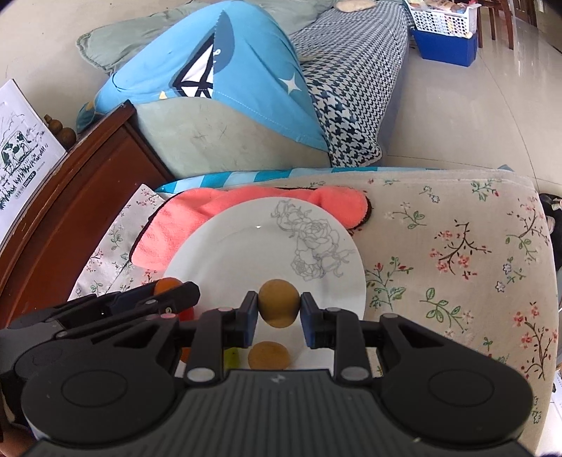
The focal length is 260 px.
In the actual world, pixel x=167, y=306 is how far from pixel x=64, y=292? Round it. -> 12 in
Let me know whether pixel x=197, y=202 is farther from the camera than 20 in. Answer yes or no. -> no
Compute the depth of pixel x=167, y=306 in camera coordinates. Round it. -> 6 in
Need the closer of pixel x=386, y=25 and pixel x=64, y=292 to the camera. -> pixel x=64, y=292
Tell me the distance from the viewpoint to pixel x=424, y=116. Round it. -> 32 in
What's the distance to pixel x=199, y=94 from the camera position? Round it. -> 11 in
